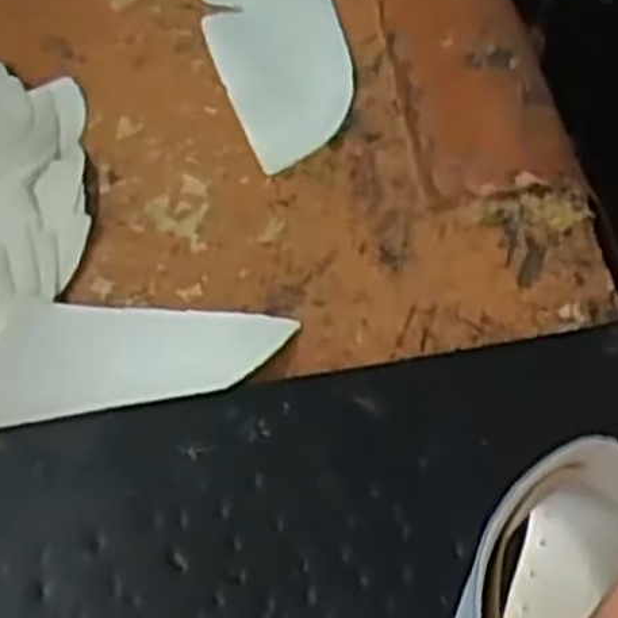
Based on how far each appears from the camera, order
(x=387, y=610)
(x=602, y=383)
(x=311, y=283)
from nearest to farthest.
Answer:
(x=387, y=610) < (x=602, y=383) < (x=311, y=283)

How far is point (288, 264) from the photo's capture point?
389 millimetres

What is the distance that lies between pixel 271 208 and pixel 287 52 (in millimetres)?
89

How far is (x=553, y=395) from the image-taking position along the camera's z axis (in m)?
0.318

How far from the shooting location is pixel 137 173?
1.393ft

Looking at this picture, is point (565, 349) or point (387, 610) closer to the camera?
point (387, 610)

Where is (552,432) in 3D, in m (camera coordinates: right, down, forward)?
(0.072, 0.036, 0.312)

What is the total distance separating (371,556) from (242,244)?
14.6cm

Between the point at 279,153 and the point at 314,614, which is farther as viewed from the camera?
the point at 279,153

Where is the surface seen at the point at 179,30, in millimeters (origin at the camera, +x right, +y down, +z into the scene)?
(-57, -124, 478)

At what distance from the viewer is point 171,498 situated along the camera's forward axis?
310mm

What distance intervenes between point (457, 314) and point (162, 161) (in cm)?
14.0

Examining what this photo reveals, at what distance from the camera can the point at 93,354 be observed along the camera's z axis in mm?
366

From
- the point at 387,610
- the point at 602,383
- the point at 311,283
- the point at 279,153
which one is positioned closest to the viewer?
the point at 387,610

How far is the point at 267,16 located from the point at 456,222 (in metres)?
0.150

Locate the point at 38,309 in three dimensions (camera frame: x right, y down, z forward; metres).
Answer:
(-0.094, 0.000, 0.378)

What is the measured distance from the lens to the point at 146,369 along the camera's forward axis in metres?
0.362

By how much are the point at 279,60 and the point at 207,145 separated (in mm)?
56

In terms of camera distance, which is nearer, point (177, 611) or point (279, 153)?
point (177, 611)

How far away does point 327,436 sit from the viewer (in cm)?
31.8

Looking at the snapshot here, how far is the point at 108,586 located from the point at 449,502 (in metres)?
0.096

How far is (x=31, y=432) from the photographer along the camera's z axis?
1.082ft

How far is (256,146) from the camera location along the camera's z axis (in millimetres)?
428
